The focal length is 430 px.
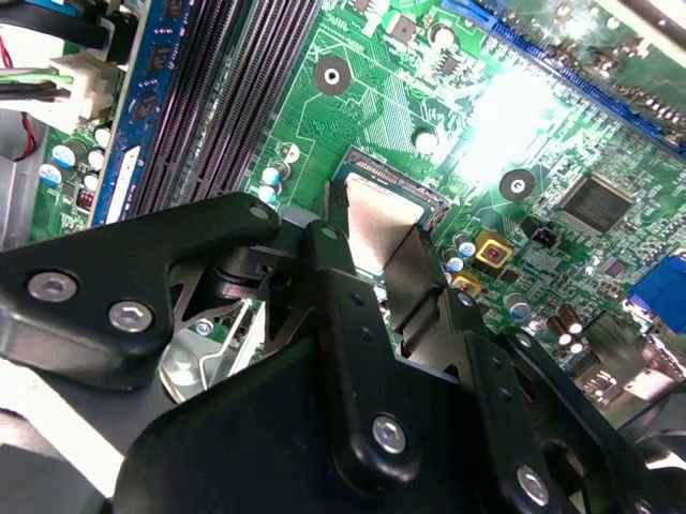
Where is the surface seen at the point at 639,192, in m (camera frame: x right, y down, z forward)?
(0.106, -0.022, 0.150)

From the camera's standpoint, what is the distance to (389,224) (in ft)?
0.508

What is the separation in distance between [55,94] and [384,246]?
0.113 meters

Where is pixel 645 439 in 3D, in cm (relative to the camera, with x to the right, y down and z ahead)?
(9.6, 5.9, 13.3)

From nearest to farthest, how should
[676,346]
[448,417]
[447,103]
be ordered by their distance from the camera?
[448,417], [447,103], [676,346]

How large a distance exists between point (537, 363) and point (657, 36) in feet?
0.268

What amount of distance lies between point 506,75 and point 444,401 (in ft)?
0.342

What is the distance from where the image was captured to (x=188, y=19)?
0.123 meters

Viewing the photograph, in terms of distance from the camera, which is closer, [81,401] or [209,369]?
[81,401]

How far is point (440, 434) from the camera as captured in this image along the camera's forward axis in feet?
0.254

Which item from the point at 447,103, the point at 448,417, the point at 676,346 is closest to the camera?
the point at 448,417

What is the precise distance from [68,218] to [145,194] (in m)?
0.040

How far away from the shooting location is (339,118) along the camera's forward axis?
143 mm

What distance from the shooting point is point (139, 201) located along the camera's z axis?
0.154 meters

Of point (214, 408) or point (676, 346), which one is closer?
point (214, 408)

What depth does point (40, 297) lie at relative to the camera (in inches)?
2.42

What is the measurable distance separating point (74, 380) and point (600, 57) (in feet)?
0.382

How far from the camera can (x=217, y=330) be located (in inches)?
7.51

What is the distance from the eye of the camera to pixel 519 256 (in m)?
0.165

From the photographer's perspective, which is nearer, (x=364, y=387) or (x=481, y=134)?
(x=364, y=387)

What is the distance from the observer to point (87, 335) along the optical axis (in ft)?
0.197

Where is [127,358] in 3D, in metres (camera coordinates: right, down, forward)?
(-0.031, 0.015, 0.061)

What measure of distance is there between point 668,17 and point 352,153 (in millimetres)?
95
